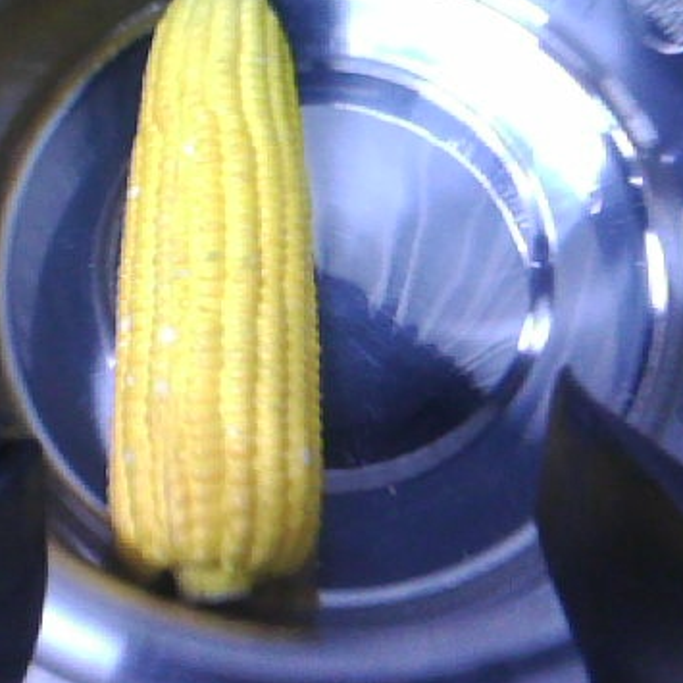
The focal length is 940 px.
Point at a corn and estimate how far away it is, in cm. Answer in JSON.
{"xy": [216, 445], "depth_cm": 20.1}
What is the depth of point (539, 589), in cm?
17.4
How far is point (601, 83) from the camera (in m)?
0.252
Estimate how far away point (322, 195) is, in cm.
29.2
